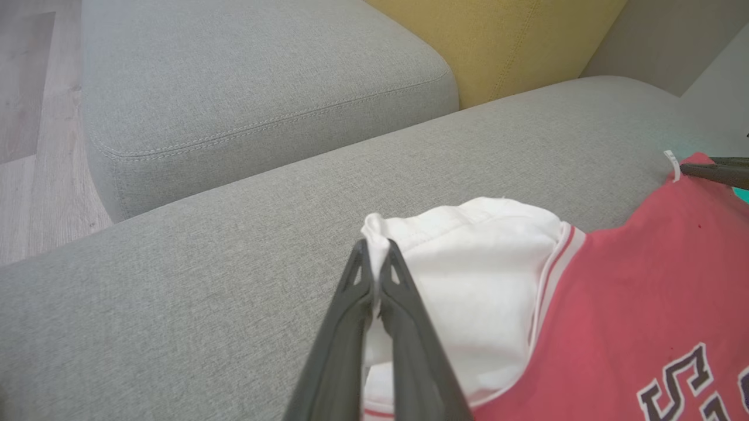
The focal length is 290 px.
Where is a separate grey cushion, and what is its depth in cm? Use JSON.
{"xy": [263, 87], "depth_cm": 36.1}
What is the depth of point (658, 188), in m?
0.25
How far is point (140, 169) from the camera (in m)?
0.30
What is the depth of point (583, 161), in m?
0.28
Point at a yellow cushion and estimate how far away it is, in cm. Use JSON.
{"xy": [497, 41], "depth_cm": 46.9}
